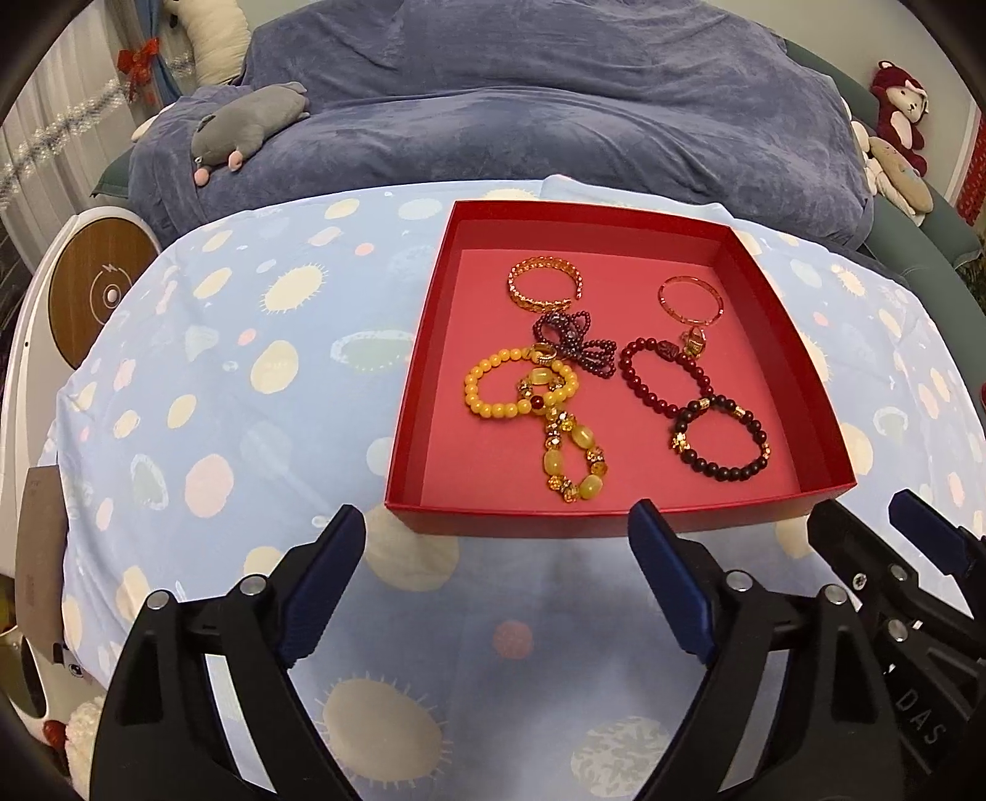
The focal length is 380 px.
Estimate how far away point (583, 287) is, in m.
0.279
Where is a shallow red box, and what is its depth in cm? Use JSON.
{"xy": [463, 474], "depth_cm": 19.9}
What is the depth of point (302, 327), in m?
0.269
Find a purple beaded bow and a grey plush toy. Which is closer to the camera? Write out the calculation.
Purple beaded bow: pixel (593, 354), depth ≈ 23.5 cm
Grey plush toy: pixel (231, 134), depth ≈ 63.2 cm
Depths: 23.5 < 63.2
Closer: purple beaded bow
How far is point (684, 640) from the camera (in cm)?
6.6
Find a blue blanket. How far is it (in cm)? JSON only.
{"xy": [676, 98], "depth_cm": 76.8}
